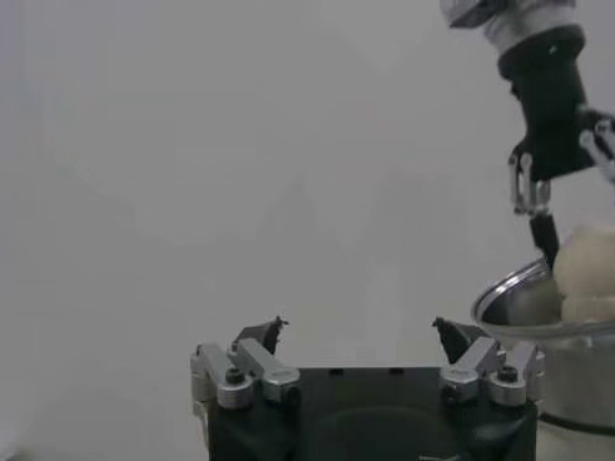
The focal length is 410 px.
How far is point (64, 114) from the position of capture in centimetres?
58.4

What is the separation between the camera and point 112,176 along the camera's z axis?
586 mm

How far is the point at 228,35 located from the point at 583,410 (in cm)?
57.5

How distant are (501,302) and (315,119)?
34.1 centimetres

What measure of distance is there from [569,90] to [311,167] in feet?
1.100

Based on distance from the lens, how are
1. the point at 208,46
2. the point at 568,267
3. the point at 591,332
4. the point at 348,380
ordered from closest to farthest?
1. the point at 348,380
2. the point at 591,332
3. the point at 568,267
4. the point at 208,46

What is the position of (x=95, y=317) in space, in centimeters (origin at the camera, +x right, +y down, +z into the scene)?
(-29.4, 12.2, 59.3)

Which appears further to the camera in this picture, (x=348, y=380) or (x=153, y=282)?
(x=153, y=282)

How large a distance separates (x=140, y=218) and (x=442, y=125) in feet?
1.463

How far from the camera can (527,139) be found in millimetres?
353

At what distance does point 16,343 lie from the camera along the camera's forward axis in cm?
59.8

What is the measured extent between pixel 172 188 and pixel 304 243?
0.649ft

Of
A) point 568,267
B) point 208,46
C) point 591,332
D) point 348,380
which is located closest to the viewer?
point 348,380

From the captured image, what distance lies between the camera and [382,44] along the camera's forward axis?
0.582 meters

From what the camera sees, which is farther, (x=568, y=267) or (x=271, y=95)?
(x=271, y=95)

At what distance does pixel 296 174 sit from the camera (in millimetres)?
582

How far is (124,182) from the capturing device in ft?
1.920

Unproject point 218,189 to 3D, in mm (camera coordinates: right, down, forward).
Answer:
(-122, -56, 582)

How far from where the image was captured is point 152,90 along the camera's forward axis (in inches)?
22.78

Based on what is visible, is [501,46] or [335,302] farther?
[335,302]

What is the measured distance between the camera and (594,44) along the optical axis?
67.4 cm

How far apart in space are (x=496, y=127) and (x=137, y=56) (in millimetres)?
515

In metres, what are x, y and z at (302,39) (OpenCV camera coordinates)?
(-0.006, -0.264, 0.577)
